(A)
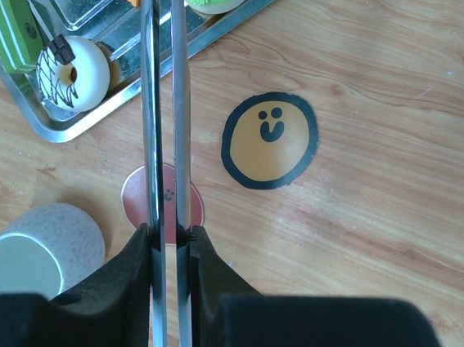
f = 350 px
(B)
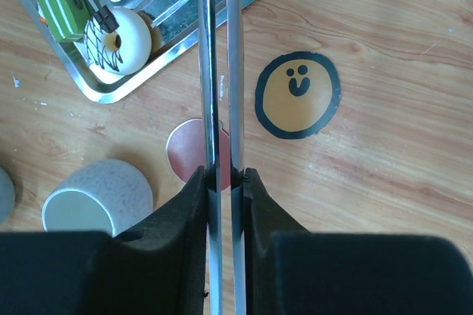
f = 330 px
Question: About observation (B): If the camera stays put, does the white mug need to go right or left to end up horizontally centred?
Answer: Right.

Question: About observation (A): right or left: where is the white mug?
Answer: Left.

